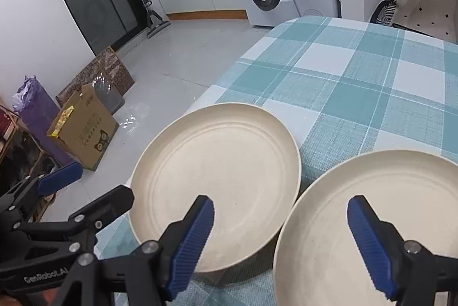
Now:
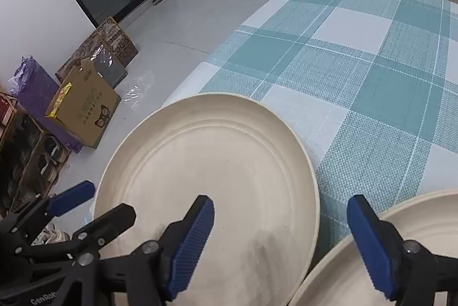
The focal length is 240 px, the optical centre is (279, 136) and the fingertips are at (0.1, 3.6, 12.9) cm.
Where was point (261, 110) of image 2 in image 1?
[263, 113]
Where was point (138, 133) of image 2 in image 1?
[163, 136]
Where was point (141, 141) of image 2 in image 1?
[164, 143]
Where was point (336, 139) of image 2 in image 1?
[312, 131]
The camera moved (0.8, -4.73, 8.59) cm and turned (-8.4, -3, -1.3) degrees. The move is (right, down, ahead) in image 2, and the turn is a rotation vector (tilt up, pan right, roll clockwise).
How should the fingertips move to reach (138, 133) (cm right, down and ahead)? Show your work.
Same point in image 1: (163, 136)
Lens distortion: too large to triangulate
Estimated depth: about 20.2 cm
Right of the camera: about -13.6 cm
Down from the camera: about -0.3 cm
From the fingertips = (right, down, depth) - fingertips = (-13.6, -0.3, 20.2) - (0.1, 3.6, 12.9) = (-13.7, -3.9, 7.3) cm
Between the fingers? no
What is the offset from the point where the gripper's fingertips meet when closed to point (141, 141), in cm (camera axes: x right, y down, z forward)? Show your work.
Same point in image 1: (164, 143)
Lens distortion: too large to triangulate
Estimated depth: about 20.4 cm
Right of the camera: about -13.4 cm
Down from the camera: about 0.5 cm
From the fingertips = (right, down, depth) - fingertips = (-13.4, 0.5, 20.4) - (0.1, 3.6, 12.9) = (-13.5, -3.1, 7.5) cm
Between the fingers? no
